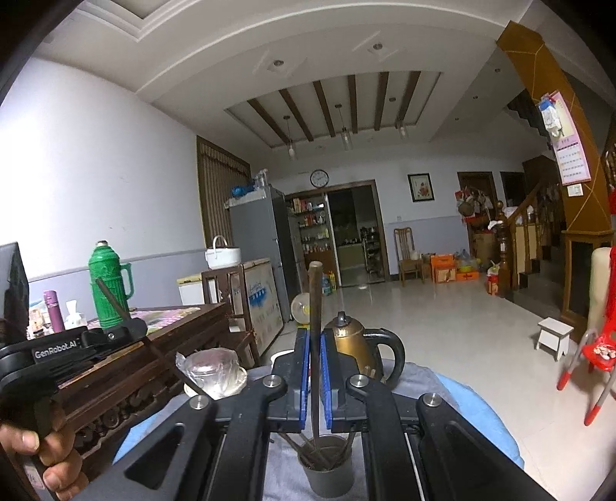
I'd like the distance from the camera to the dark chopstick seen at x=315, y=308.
around 0.12 m
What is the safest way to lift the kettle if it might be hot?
By its dark handle, keeping it level
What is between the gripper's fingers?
A dark, upright stick
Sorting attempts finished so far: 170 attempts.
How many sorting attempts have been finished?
So far, 170 attempts have been finished.
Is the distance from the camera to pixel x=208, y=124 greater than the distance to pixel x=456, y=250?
no
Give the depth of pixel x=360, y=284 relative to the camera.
around 4.78 m
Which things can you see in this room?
There is a kettle, a grey cup with sticks in it, a green flask, a white basket, a wall clock, a framed picture, a wooden chair, a small white stool and a staircase.
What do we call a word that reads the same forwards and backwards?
A word that reads the same in both directions is called a palindrome.
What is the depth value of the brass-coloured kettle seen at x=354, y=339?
around 0.49 m
